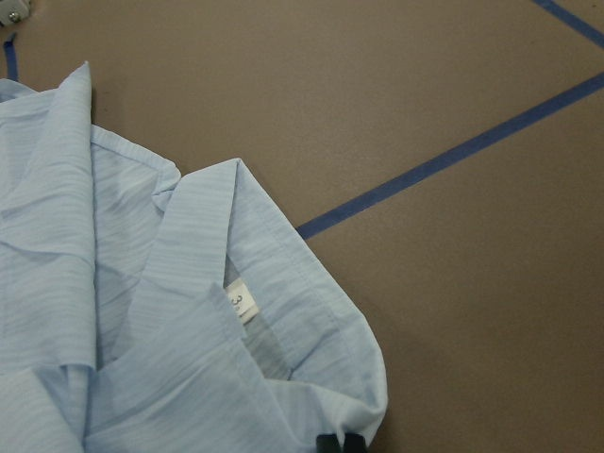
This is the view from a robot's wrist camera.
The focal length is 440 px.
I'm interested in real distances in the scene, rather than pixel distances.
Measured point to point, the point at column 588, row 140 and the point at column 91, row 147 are 0.331 m apart.
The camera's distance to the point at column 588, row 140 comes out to 0.248 m.
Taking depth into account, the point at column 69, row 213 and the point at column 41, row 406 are 0.129 m apart.
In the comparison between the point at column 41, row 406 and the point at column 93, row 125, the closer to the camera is the point at column 41, row 406.
